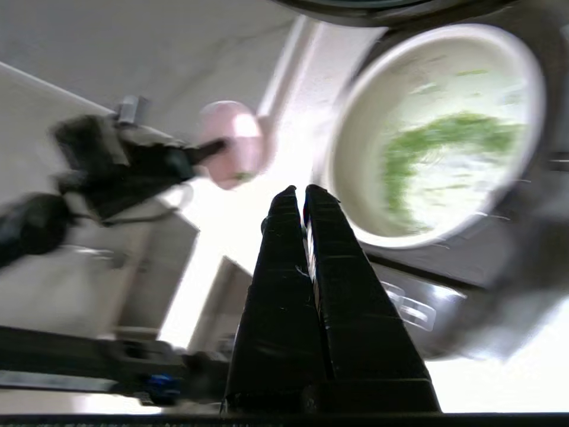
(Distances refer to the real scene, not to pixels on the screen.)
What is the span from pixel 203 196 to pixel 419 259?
0.736 metres

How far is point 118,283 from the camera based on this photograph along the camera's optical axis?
136.4 centimetres

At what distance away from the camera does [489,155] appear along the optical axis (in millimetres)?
426

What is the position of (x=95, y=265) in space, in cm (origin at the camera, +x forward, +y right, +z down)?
(131.1, -66.5, 18.2)

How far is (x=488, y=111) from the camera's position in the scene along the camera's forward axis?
16.26 inches

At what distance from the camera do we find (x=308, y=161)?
29.30 inches

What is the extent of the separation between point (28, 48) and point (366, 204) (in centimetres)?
59.5

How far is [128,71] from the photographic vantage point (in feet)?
2.305

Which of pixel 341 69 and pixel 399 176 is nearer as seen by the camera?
pixel 399 176

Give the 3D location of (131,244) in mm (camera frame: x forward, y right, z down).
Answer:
(1296, -530, 108)

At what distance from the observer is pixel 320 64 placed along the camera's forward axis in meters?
0.806

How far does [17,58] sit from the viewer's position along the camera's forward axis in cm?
60.3

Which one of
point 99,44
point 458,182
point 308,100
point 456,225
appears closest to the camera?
point 456,225

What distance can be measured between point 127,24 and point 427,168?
1.911 ft

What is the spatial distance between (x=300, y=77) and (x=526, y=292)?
0.647 m

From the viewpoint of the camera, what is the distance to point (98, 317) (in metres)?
1.361

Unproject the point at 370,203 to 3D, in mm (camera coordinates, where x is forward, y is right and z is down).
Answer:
(514, 114, -13)

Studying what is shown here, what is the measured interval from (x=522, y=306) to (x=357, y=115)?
0.282 metres

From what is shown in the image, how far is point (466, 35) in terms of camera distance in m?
0.361

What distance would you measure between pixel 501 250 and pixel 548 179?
0.096 meters

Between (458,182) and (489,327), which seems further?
(458,182)

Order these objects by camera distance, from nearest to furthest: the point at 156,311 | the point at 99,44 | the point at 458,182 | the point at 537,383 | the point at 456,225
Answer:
the point at 456,225
the point at 537,383
the point at 458,182
the point at 99,44
the point at 156,311

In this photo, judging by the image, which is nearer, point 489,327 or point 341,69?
point 489,327
